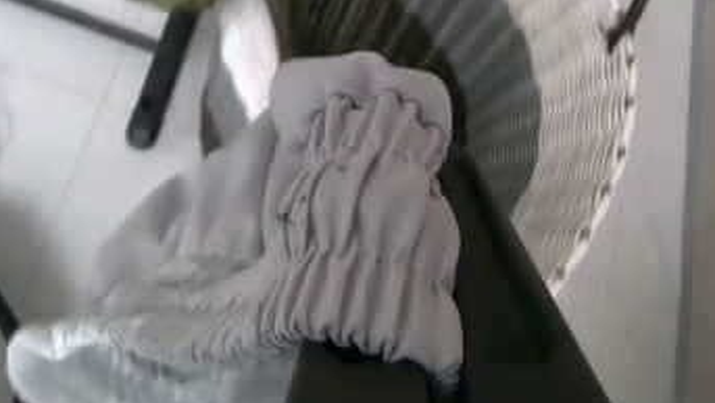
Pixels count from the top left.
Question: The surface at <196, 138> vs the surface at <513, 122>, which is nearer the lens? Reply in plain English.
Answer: The surface at <513, 122> is nearer the lens.

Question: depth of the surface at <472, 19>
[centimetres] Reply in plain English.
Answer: About 77.4 cm from the camera.

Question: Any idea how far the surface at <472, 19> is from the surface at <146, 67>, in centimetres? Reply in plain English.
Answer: About 43.6 cm apart.

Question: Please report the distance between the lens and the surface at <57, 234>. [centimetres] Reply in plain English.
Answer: Around 83.4 cm.

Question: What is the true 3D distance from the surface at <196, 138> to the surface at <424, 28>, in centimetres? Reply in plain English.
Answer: They're about 33.3 cm apart.

